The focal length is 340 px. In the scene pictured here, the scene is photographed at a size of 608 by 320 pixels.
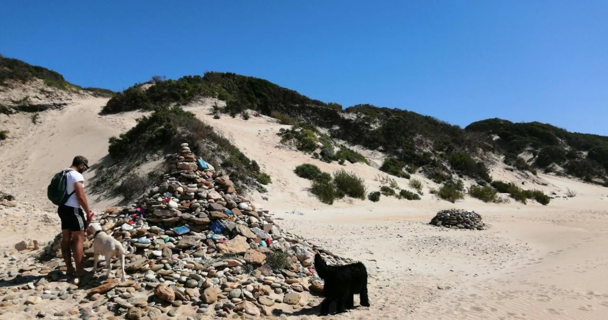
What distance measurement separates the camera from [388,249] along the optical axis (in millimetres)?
9117

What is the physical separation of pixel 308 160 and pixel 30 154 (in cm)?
1532

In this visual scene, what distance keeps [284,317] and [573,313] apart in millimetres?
3990

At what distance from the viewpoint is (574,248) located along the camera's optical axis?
31.3 ft

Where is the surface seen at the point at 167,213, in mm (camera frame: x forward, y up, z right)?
(6238, -996, -2525)

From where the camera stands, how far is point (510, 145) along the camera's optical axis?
45.2 m

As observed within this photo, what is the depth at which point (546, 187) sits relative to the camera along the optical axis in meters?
29.6

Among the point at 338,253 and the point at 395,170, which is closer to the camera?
the point at 338,253

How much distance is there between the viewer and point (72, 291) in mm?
4508

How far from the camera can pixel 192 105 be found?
26297 mm

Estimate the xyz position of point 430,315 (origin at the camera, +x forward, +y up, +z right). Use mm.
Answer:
(4695, -2169, 1761)

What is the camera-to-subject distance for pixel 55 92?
26.5 m

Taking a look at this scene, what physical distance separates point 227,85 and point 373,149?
1520 centimetres

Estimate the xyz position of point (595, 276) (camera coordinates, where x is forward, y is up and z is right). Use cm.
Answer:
(628, -217, 544)

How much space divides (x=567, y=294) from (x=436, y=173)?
21.2m

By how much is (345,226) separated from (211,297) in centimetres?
762

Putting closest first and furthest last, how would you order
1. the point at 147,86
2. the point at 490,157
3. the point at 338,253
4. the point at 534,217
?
1. the point at 338,253
2. the point at 534,217
3. the point at 147,86
4. the point at 490,157

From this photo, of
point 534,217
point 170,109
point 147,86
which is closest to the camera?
point 534,217

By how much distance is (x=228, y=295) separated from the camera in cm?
467

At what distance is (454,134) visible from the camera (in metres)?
35.5

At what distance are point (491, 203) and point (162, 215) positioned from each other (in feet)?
69.0

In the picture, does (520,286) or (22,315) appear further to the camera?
(520,286)
